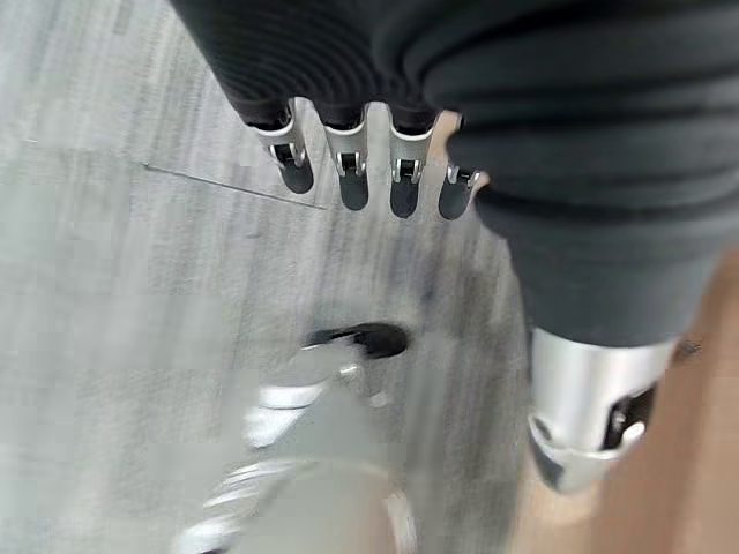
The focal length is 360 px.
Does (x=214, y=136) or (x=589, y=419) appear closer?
(x=589, y=419)

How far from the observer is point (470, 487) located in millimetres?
711

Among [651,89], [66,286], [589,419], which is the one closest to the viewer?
[651,89]

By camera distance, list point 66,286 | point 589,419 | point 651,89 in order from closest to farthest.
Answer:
point 651,89 < point 589,419 < point 66,286

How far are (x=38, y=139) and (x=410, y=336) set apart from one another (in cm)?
68.8

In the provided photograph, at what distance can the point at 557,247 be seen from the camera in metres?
0.06

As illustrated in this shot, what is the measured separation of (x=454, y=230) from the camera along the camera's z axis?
69.6 cm

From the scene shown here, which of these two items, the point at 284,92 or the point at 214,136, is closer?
the point at 284,92

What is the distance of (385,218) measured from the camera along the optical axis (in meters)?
0.67

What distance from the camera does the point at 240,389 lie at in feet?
2.02

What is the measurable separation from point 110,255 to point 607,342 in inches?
27.43

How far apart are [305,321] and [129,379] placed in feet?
0.95

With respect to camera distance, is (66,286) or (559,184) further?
(66,286)

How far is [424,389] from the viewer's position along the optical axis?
686mm

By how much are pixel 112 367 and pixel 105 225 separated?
0.23 metres

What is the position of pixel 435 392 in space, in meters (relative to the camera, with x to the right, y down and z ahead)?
(0.110, 0.185, 0.692)

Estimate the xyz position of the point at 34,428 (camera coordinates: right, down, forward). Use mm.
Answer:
(-528, 202, 545)

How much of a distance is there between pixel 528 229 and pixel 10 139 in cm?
81.0

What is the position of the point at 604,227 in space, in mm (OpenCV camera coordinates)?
(34, -11, 55)

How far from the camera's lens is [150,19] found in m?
0.60

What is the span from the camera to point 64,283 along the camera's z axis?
56.0 centimetres

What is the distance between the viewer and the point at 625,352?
66mm

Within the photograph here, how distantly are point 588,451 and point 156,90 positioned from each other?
75.9 cm
